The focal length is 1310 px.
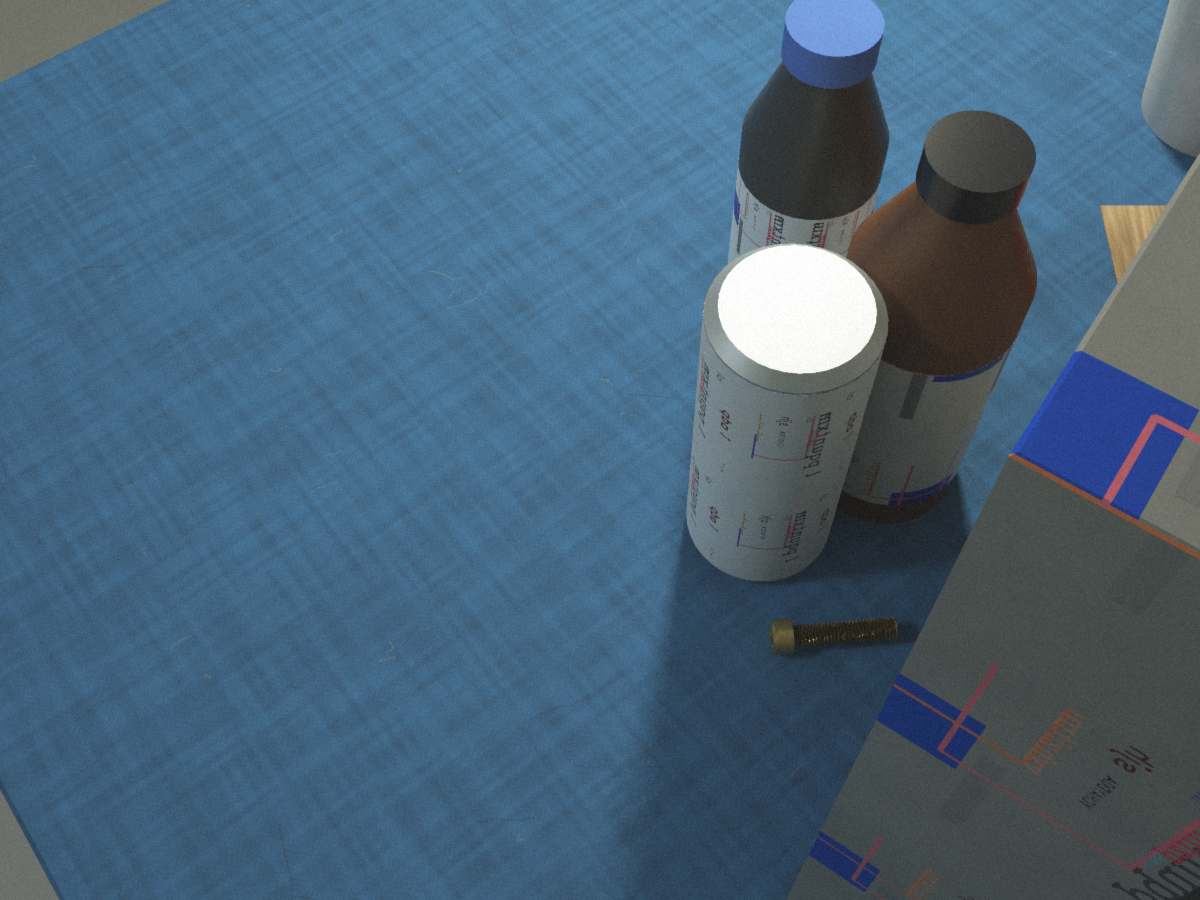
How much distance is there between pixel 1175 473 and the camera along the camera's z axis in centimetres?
16.5

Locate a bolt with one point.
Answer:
(828,633)

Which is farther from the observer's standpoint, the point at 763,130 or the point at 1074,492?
the point at 763,130

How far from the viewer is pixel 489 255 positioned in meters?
0.556

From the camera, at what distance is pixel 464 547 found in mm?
487

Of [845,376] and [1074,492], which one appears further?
[845,376]

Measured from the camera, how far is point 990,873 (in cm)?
28.1

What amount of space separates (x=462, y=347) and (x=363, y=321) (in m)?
0.044

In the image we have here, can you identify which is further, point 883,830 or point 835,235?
point 835,235

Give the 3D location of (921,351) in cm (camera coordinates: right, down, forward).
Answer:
(9.6, -3.0, 39.4)

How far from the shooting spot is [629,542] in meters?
0.487

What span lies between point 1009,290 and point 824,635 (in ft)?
0.459

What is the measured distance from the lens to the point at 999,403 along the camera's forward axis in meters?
0.515

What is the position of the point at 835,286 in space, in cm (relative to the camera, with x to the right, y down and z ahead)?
(6.8, -4.7, 37.8)

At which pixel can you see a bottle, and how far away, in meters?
[941, 311], 0.383 meters

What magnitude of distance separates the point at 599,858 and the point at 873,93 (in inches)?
10.33

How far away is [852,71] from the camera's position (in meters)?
0.399

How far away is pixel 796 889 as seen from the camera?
0.386m

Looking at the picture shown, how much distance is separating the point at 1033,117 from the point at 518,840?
1.274ft
